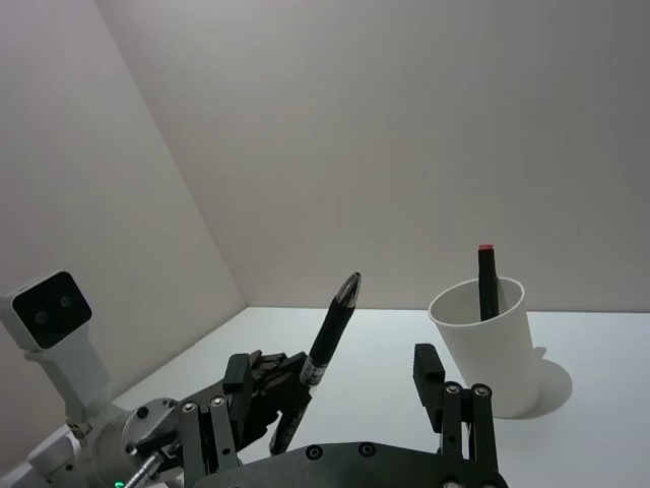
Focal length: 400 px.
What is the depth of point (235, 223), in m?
0.866
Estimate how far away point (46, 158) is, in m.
0.702
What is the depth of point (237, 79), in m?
0.658
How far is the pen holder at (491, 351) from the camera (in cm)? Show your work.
True size ≈ 13.0 cm
Opposite edges: (472, 279), (495, 416)
Apparent size = √((495 − 472)² + (416 − 279)²) = 139 px
Depth = focal length × true size / apparent size = 400 × 13.0 / 139 = 37.4 cm
